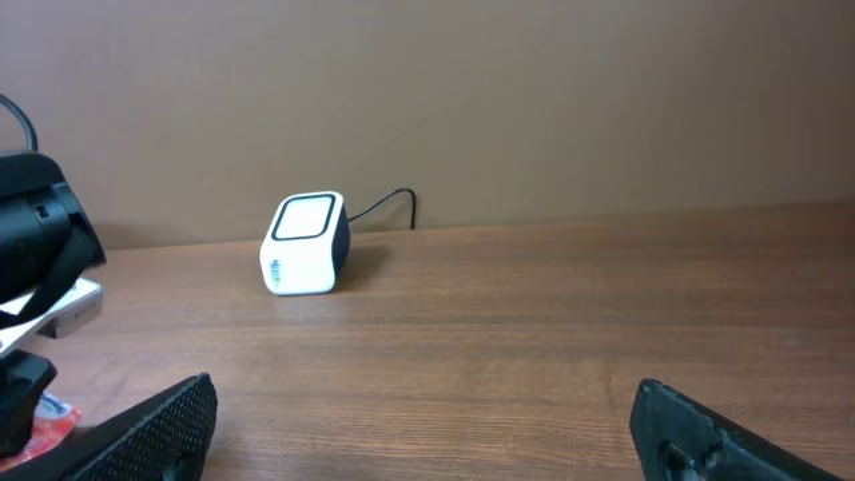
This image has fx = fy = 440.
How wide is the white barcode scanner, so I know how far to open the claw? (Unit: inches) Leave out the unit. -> 4.1
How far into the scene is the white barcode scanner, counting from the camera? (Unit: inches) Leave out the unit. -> 19.8
